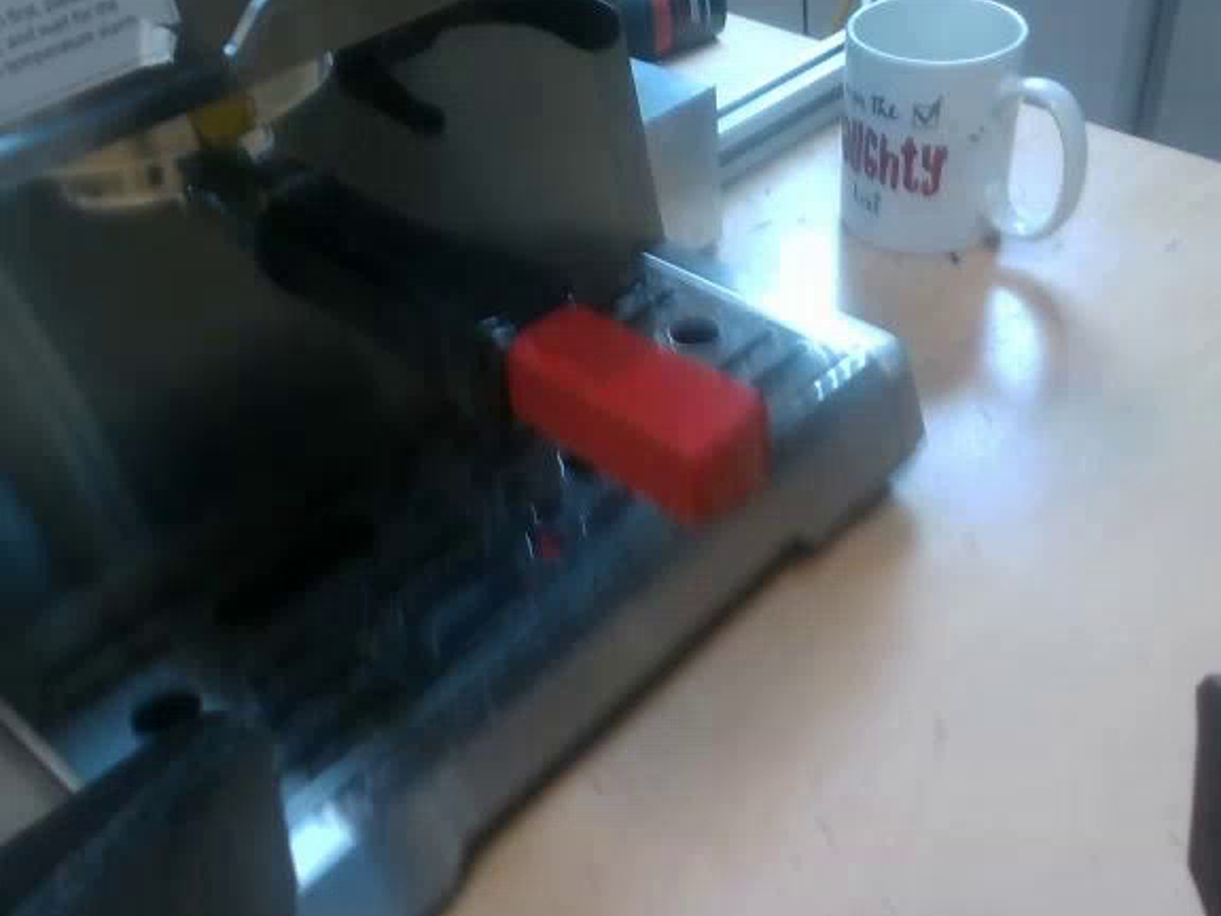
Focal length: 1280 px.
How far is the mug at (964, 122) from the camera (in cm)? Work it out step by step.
Real span ≈ 10.7 cm
Endpoints: (844, 122), (1084, 122)
Span in the image = 1084 - 844 = 240 px
Depth = focal length * real span / span in the image = 1280 * 10.7 / 240 = 57.1 cm
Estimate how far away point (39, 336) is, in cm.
33.9
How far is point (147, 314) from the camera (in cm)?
35.9
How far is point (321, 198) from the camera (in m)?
0.265
